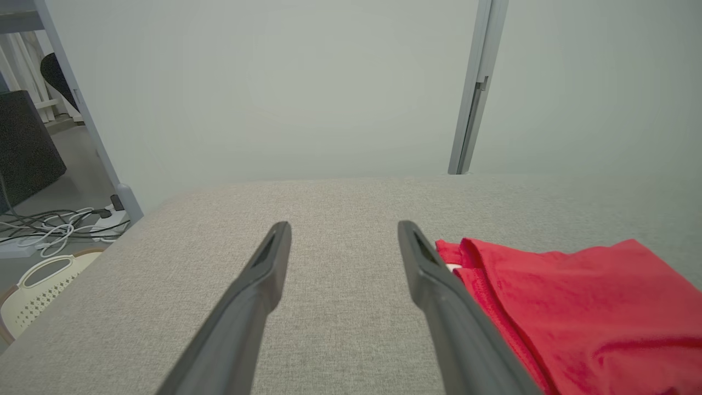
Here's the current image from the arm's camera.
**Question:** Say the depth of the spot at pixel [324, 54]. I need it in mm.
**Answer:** 635 millimeters

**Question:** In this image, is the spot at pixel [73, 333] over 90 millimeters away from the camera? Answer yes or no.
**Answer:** yes

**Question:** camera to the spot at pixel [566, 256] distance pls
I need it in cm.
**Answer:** 26.1 centimeters

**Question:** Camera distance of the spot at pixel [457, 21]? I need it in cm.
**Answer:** 61.0 centimeters

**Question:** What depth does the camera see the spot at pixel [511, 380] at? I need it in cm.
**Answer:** 5.1 centimeters

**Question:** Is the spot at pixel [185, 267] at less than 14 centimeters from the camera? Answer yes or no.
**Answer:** no

